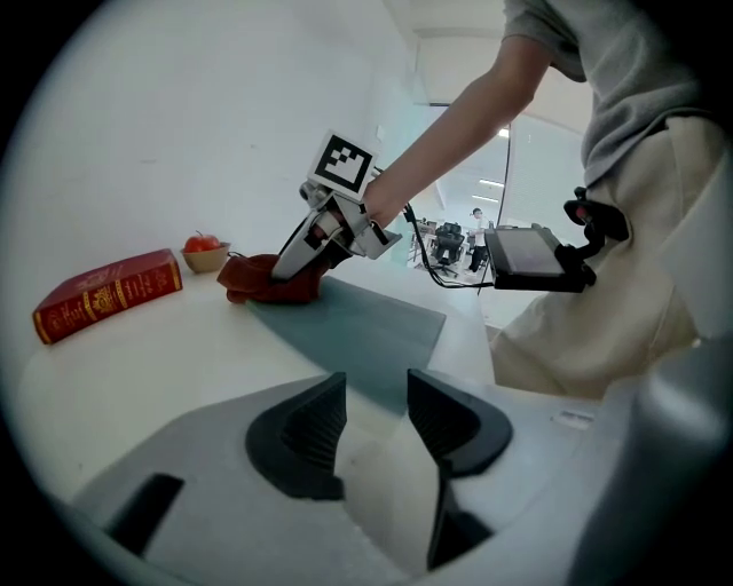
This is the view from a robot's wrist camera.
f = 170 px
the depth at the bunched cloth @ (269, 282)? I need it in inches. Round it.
Close to 8 inches.

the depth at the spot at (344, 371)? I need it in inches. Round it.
Close to 5 inches.

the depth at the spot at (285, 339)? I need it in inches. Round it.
Close to 6 inches.

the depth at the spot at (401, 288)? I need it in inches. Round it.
Close to 13 inches.

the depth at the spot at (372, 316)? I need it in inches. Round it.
Close to 9 inches.

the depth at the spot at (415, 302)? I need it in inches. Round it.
Close to 11 inches.

